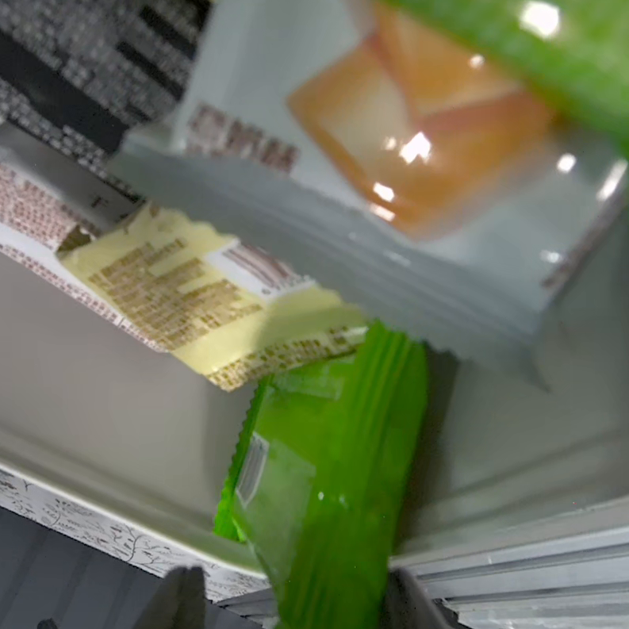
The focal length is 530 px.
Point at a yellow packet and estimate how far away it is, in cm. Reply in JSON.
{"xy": [245, 319], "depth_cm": 10.1}
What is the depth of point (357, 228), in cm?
5.5
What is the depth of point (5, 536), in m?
0.598
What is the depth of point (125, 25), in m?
0.077
